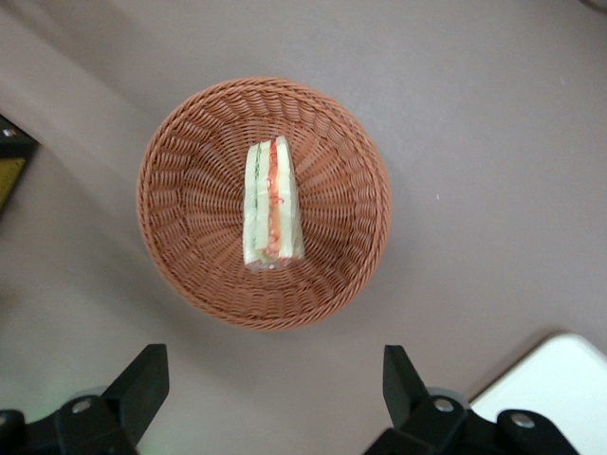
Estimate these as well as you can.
> Depth estimate for the sandwich seen at (273, 205), please. (Unit: centimeters)
37.0
> Depth estimate for the basket seen at (190, 190), please. (Unit: centimeters)
46.2
> Depth estimate for the point at (281, 324), please. (Unit: centimeters)
45.0
> Depth estimate for the point at (521, 113), please. (Unit: centimeters)
41.9
